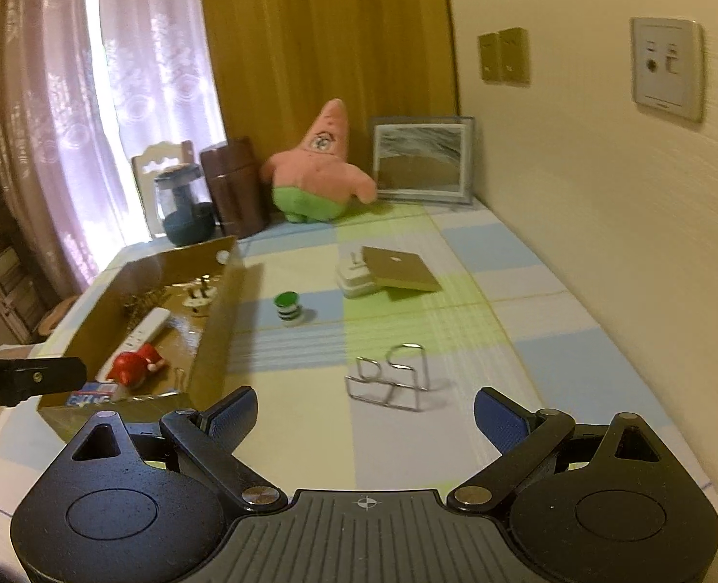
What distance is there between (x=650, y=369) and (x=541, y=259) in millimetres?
258

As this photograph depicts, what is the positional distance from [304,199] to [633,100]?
1.811ft

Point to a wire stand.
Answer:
(392,379)

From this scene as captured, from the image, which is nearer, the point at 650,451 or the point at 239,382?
the point at 650,451

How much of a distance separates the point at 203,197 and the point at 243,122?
0.18 m

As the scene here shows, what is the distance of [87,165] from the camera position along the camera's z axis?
53.92 inches

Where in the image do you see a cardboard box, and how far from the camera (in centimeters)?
(217,318), 39.2 centimeters

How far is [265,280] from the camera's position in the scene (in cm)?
54.2

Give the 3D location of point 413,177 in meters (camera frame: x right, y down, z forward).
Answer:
(0.109, -0.228, 0.693)

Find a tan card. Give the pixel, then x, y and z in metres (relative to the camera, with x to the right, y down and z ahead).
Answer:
[387,272], at (0.035, -0.024, 0.453)

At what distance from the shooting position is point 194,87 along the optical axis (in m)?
1.31

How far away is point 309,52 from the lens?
0.61 m

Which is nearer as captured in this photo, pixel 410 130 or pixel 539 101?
pixel 539 101

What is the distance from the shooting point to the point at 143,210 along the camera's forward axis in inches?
55.33

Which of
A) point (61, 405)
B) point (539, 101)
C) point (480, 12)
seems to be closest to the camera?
point (61, 405)

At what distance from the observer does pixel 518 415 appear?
0.10 meters

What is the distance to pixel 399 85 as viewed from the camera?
667mm

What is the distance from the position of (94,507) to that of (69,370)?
15.9 centimetres

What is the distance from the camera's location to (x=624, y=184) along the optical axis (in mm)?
275

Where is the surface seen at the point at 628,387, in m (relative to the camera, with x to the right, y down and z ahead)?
(0.264, 0.092, 0.273)

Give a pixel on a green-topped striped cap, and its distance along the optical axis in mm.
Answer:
(289, 308), 426 mm
